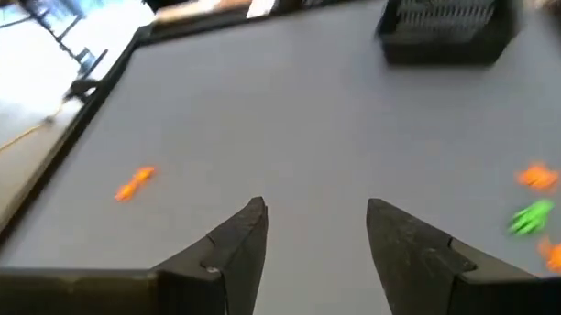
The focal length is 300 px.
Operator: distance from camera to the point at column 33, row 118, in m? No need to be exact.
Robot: The z-distance from the camera to the point at column 33, row 118 is 2.49 meters.
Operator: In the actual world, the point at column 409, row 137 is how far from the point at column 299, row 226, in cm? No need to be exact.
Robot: The point at column 409, row 137 and the point at column 299, row 226 sit about 16 centimeters from each other.
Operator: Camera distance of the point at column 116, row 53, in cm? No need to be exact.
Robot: The camera sees the point at column 116, row 53 at a depth of 66 centimeters.
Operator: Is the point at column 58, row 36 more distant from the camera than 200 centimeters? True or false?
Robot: True.
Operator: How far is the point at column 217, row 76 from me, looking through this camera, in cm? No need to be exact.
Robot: Along the camera's viewing axis, the point at column 217, row 76 is 52 centimeters out.
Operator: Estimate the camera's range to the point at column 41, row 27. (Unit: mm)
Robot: The point at column 41, row 27 has a depth from the camera of 2598 millimeters.
